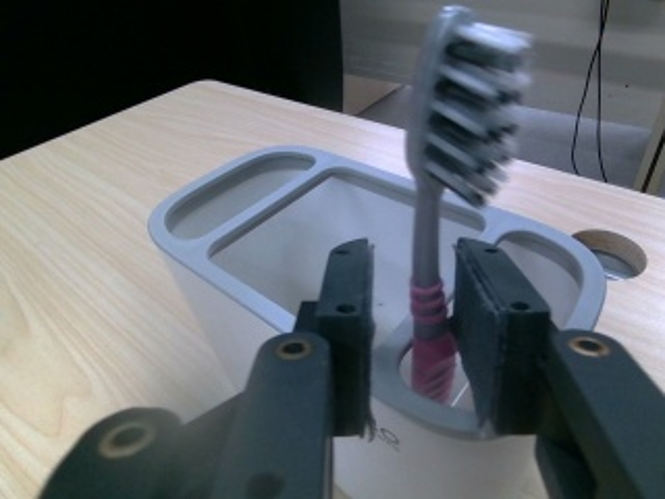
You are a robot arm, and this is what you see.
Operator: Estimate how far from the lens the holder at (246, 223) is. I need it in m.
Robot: Looks like 0.163 meters.
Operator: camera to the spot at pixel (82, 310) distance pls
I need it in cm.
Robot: The spot at pixel (82, 310) sits about 31.0 centimeters away.
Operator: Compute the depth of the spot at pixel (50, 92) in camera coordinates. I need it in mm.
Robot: The camera is 1116 millimeters from the spot at pixel (50, 92).
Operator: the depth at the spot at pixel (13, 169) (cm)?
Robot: Somewhere near 48.9 centimeters.
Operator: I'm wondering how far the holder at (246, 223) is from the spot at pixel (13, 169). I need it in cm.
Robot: Around 44.5 centimeters.
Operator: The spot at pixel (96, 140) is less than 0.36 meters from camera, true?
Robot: no
